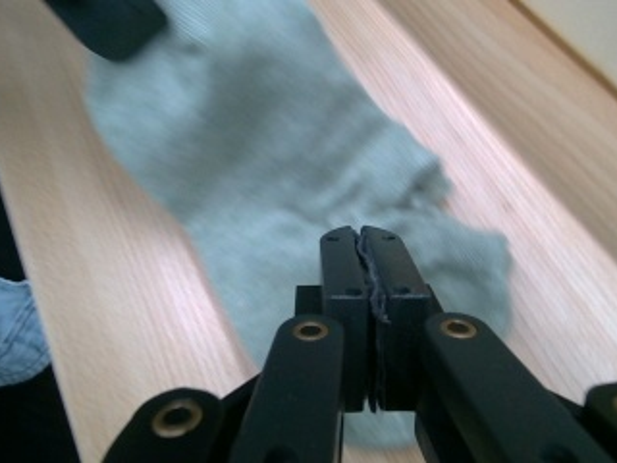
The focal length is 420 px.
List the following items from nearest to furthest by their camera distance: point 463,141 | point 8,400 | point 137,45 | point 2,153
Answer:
point 137,45
point 463,141
point 2,153
point 8,400

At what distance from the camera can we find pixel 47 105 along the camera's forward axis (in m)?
0.18

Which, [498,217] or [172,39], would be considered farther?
[498,217]

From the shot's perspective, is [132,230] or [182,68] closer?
[182,68]

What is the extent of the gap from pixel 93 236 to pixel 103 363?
4.7cm

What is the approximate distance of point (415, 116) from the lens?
0.16 m

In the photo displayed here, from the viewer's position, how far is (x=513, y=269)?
0.437ft

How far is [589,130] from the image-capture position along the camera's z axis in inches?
5.77

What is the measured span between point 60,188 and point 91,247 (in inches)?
1.22

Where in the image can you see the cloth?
(280, 153)

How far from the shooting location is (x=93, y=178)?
16.6cm

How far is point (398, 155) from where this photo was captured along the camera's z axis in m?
0.12

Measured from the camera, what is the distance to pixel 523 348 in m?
0.12

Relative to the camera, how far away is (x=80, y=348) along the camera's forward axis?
0.14 m

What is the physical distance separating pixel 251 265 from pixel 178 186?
0.108ft

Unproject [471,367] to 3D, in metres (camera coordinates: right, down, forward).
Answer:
(0.020, 0.017, 0.051)

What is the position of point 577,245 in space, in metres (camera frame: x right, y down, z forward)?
(0.088, 0.005, 0.133)

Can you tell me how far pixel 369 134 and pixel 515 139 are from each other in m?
0.06
